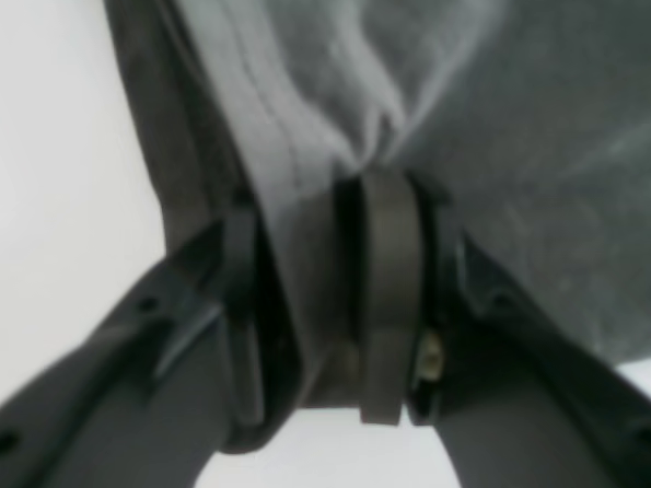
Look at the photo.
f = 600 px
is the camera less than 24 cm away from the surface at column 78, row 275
yes

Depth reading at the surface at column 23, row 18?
Around 12.3 cm.

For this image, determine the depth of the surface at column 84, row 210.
Around 12.6 cm.

